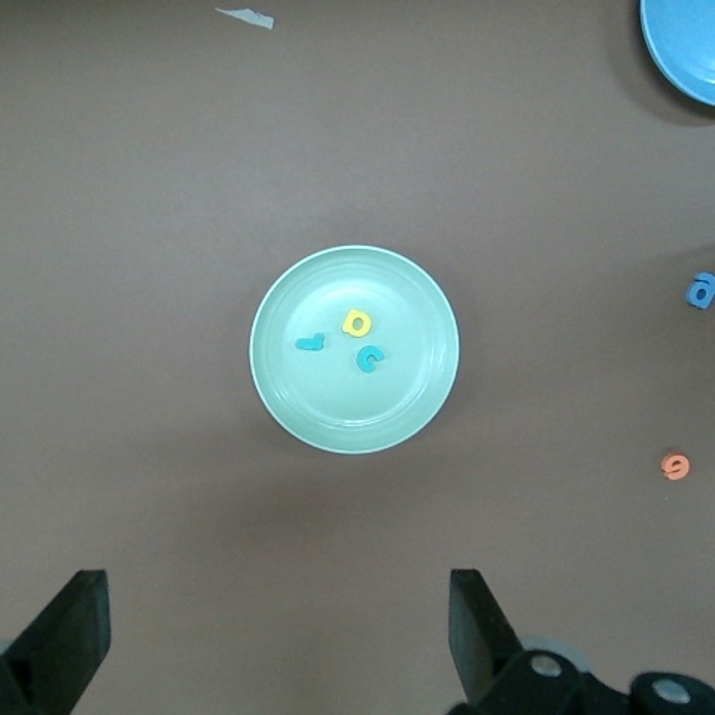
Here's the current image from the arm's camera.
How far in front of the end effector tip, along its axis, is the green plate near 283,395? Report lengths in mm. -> Roughly 396 mm ahead of the tips.
